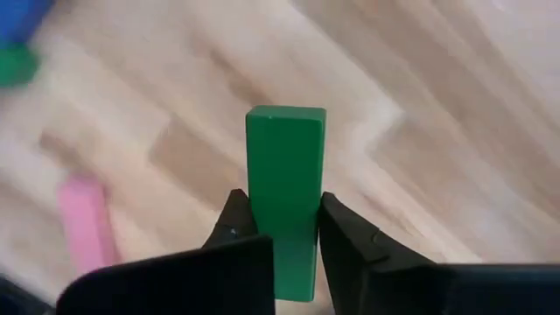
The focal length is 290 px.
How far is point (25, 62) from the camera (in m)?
0.160
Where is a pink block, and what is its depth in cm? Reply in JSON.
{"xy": [88, 230], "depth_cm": 19.4}
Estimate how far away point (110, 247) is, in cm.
20.7
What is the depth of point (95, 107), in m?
0.174
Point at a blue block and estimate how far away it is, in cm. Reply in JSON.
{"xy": [22, 14], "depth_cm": 14.6}
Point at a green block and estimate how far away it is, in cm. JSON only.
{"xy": [284, 128], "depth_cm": 8.3}
